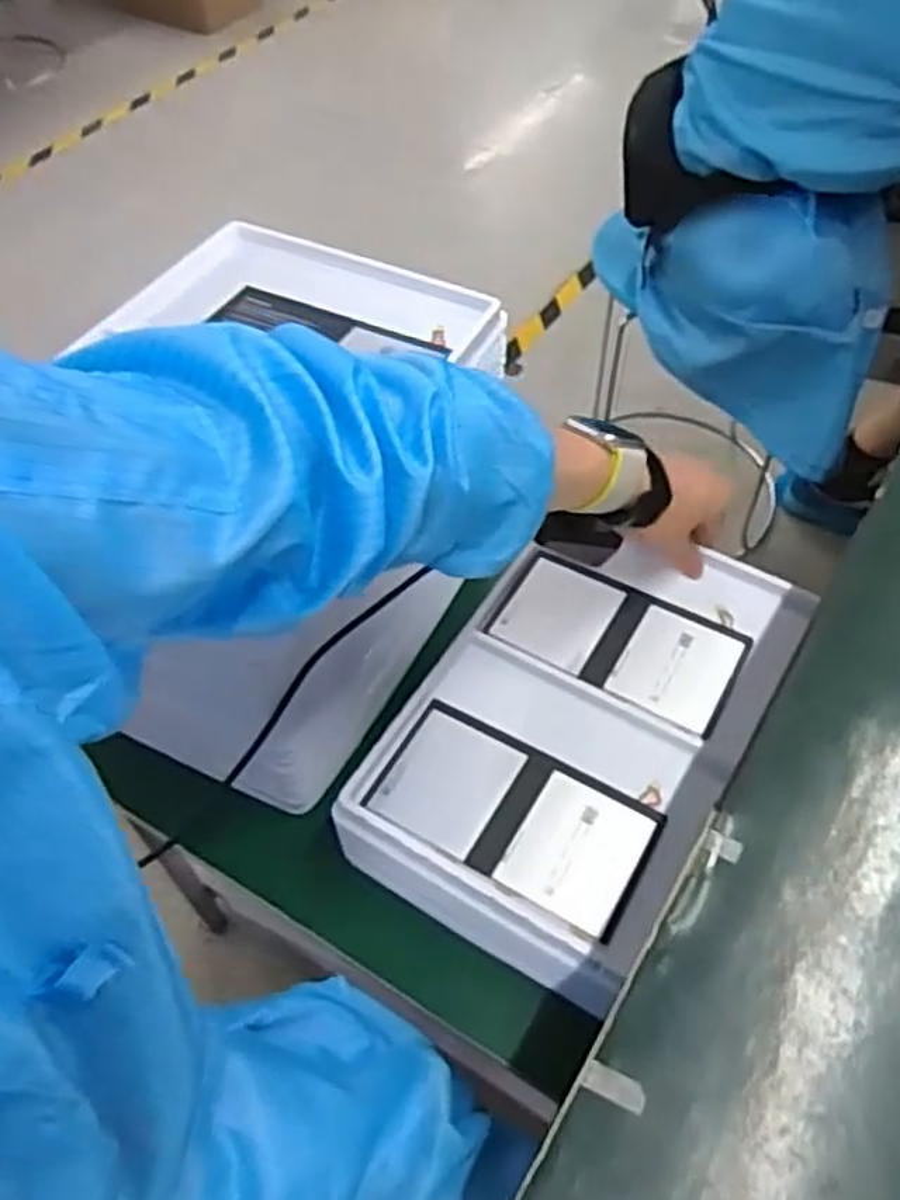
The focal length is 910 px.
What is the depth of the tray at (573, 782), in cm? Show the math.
Edge pixels: (720, 553), (496, 960)
Real size ≈ 33.4 cm
Size in pixels = sqrt((720 - 496)^2 + (960 - 553)^2) = 465 px
Depth = focal length * real size / size in pixels = 910 * 33.4 / 465 = 65.4 cm
